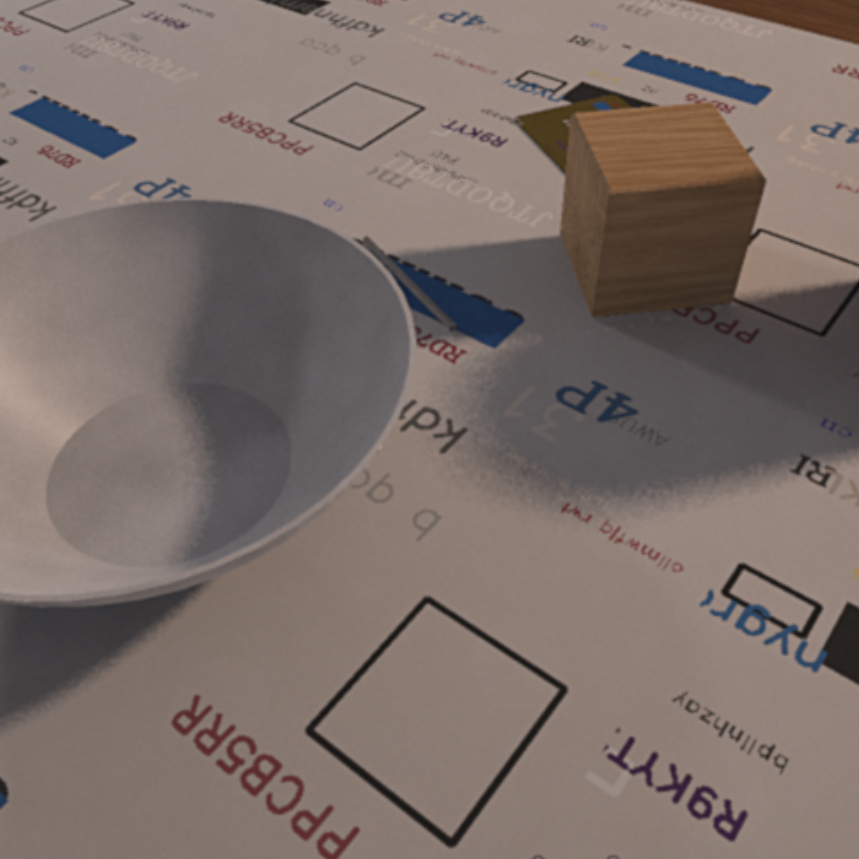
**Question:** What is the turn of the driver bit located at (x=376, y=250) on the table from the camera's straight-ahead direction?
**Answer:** Roughly 30°.

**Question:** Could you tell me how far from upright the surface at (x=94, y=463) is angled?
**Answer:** Roughly 90°.

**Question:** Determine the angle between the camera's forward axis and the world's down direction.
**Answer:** Roughly 43°.

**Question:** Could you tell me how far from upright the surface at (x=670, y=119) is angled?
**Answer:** Roughly 90°.

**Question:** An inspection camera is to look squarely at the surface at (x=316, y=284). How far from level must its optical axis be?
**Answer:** Roughly 38°.

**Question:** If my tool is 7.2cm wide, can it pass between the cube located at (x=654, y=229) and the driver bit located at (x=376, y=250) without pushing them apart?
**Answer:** No.

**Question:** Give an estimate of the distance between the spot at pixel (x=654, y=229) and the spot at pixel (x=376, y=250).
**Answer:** Roughly 10.6cm.

